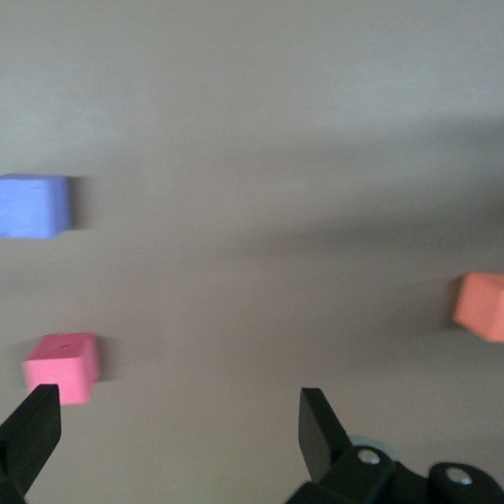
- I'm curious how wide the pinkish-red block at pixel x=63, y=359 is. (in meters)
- About 0.091 metres
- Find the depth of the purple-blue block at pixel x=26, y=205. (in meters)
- About 0.399 metres
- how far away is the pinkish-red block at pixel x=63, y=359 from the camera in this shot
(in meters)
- About 0.448 metres
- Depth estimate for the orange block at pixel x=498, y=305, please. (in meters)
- About 0.451 metres
